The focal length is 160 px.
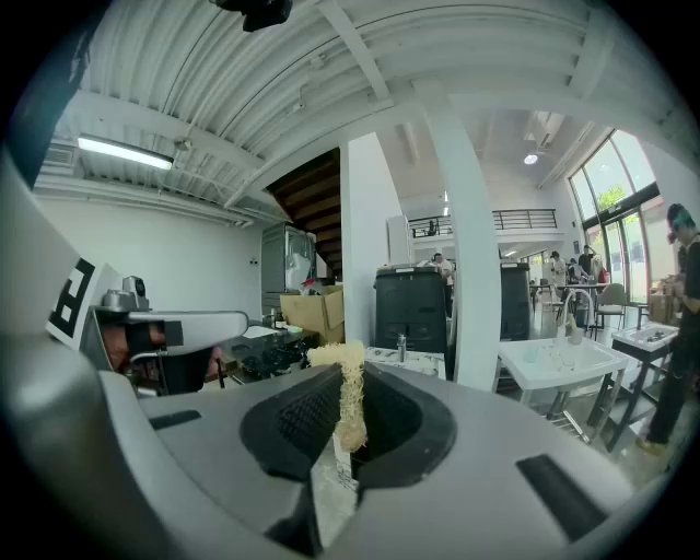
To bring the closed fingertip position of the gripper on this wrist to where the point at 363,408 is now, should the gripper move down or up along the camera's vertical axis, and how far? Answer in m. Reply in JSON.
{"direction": "down", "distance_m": 0.033}

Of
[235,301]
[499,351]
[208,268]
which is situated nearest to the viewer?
[499,351]

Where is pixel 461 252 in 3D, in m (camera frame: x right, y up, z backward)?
(0.574, 0.156, -0.770)

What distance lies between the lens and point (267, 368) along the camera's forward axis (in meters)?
0.81

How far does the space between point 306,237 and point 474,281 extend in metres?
1.93

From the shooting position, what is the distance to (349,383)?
0.10m

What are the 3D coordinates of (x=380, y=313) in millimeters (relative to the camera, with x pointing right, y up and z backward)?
(232, -259, -1326)

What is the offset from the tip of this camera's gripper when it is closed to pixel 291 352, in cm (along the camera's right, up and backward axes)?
(-37.9, -40.2, -87.2)

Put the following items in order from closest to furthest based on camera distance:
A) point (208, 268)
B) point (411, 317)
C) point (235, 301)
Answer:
point (411, 317), point (208, 268), point (235, 301)

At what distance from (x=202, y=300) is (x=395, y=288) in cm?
319.5

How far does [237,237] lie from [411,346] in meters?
3.65

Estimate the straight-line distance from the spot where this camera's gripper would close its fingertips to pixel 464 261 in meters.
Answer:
0.90

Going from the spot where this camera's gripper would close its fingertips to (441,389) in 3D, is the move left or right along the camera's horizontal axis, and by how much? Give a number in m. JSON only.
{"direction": "right", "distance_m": 0.049}

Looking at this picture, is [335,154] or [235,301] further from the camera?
[235,301]

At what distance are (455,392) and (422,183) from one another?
19.027 ft

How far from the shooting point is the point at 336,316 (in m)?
1.27

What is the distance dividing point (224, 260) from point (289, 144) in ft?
8.15

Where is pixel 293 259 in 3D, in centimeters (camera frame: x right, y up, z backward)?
(-69.0, 26.2, -189.6)

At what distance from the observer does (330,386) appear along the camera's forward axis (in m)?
0.09

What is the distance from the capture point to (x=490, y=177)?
3.56 m

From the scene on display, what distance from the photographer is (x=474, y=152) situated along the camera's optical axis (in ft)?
2.28

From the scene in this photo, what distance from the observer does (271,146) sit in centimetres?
153.5

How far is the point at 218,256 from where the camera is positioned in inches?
104.38

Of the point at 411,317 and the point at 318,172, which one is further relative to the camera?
the point at 318,172

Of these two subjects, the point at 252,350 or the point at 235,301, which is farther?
the point at 235,301

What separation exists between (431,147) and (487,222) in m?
4.17

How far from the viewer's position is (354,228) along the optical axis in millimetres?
1403
